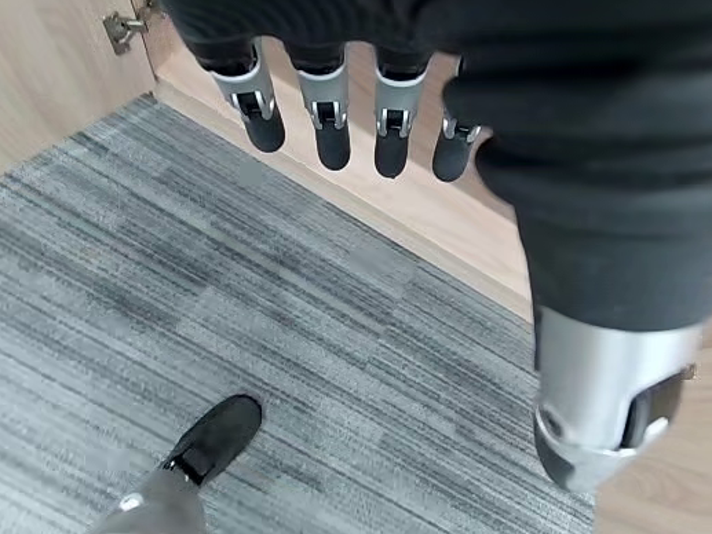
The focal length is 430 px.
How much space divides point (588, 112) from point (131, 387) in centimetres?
55.7

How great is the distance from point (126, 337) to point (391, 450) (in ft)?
1.181

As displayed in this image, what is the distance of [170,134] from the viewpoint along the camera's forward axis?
603 millimetres

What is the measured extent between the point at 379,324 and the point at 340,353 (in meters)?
0.069

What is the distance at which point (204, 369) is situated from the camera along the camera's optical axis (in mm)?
527

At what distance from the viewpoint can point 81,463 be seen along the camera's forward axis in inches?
18.11

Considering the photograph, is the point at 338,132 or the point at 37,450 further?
the point at 37,450

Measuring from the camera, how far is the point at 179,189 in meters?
0.586

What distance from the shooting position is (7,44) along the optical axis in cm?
35.1

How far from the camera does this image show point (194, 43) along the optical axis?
0.089 meters

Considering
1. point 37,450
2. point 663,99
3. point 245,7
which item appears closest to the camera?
point 663,99

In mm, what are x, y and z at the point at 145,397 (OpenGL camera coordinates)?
(-245, -152, -499)

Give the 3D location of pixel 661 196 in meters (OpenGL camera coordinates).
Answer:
(0.031, 0.007, -0.043)

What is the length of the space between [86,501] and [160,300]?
0.746ft

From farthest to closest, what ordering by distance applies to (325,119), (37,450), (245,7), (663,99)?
(37,450), (325,119), (245,7), (663,99)

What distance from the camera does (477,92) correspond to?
2.13 inches

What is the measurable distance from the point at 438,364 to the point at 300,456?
22.2cm

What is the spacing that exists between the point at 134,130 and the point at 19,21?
0.251 metres

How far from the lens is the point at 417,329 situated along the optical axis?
2.005 ft

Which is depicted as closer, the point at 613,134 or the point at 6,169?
the point at 613,134

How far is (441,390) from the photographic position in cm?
59.3

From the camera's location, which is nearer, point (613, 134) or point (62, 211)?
point (613, 134)

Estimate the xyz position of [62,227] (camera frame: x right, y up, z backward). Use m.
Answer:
(-0.358, 0.047, -0.529)
